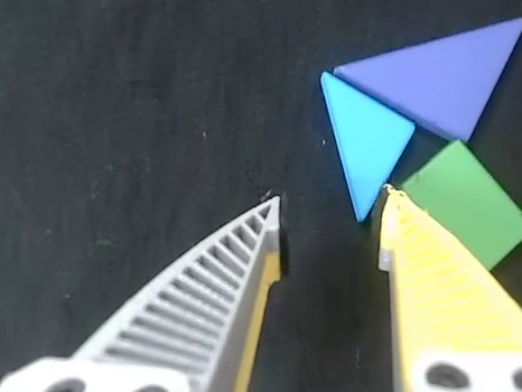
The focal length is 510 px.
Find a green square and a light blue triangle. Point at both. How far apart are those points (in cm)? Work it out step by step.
Green square: at (468, 204), depth ≈ 15.3 cm
Light blue triangle: at (364, 136), depth ≈ 16.0 cm
Difference across the image ≈ 3.7 cm
Depth difference = 16.0 - 15.3 = 0.7 cm
Distance = √(difference across the image² + depth difference²) = √(3.7² + 0.7²) = 3.8 cm
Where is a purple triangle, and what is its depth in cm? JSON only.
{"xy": [438, 82], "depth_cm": 16.2}
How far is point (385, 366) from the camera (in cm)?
15.0
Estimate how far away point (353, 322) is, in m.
0.152
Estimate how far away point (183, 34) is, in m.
0.170
